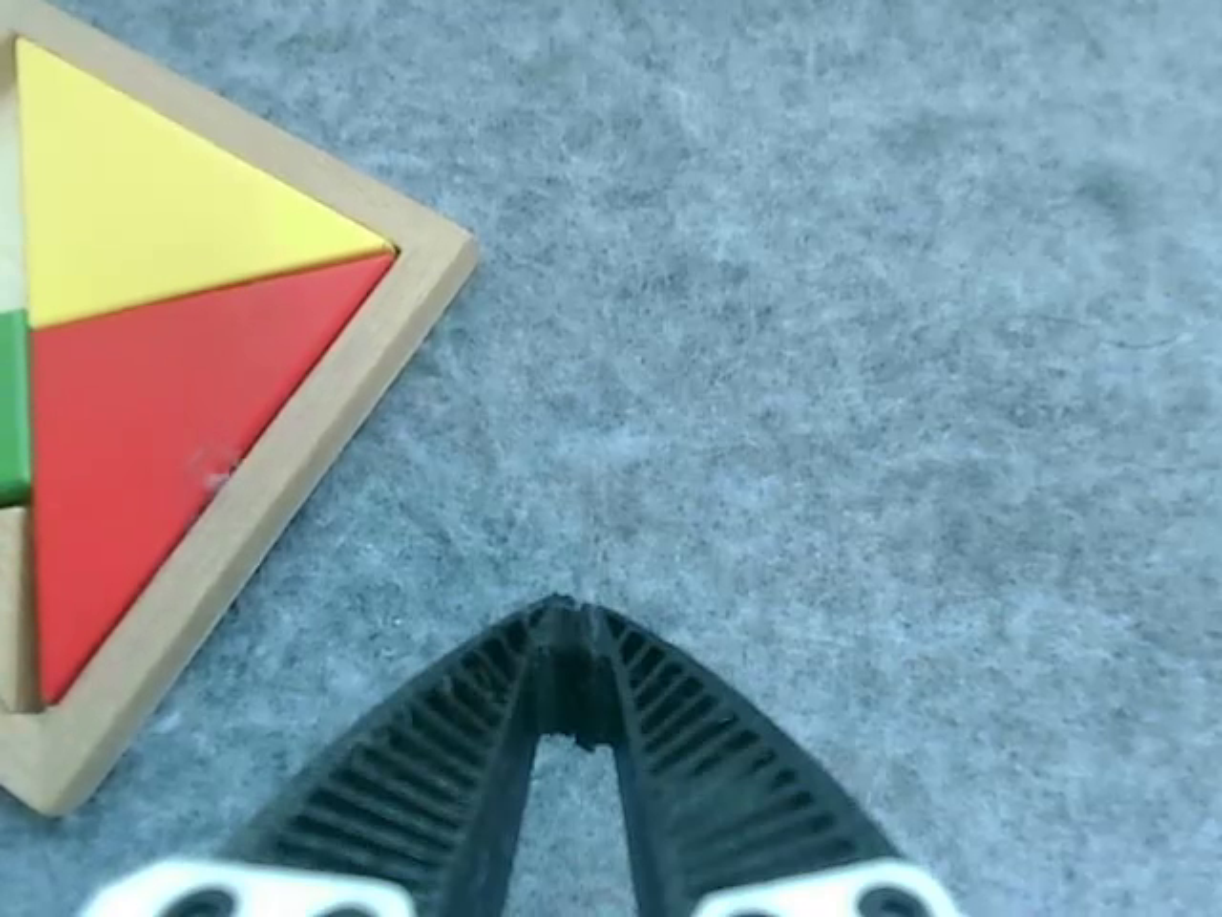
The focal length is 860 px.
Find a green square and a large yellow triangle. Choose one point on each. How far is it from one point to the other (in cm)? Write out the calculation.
Green square: at (14, 358), depth ≈ 15.6 cm
Large yellow triangle: at (142, 211), depth ≈ 16.5 cm
Gap across the image ≈ 3.4 cm
Depth gap = 16.5 - 15.6 = 0.9 cm
Distance = √(gap across the image² + depth gap²) = √(3.4² + 0.9²) = 3.5 cm
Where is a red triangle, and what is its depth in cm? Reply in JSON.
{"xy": [159, 392], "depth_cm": 15.4}
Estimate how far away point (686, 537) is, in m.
0.154
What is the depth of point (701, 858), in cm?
8.3
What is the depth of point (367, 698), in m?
0.148
